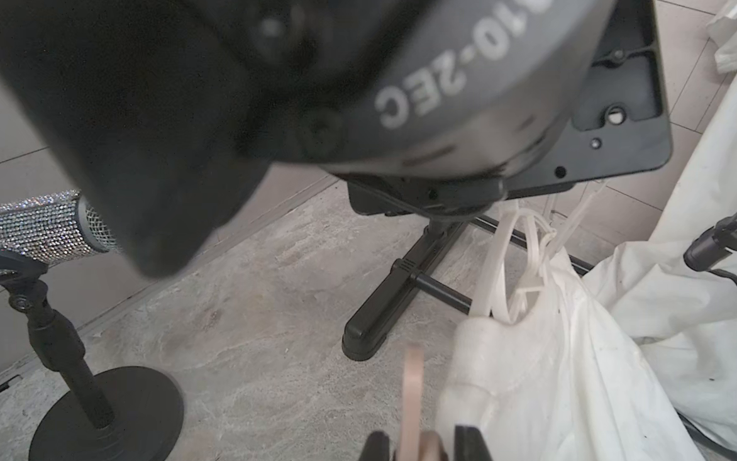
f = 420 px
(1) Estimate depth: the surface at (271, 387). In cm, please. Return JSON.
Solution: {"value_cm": 46.4}
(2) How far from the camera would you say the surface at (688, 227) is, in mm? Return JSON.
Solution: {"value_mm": 462}
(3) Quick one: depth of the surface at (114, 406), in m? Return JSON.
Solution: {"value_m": 0.435}
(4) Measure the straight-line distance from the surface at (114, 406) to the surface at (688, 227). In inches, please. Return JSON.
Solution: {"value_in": 25.0}
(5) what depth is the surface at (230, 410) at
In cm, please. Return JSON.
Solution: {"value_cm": 44.7}
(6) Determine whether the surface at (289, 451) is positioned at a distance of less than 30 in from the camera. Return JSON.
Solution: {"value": true}
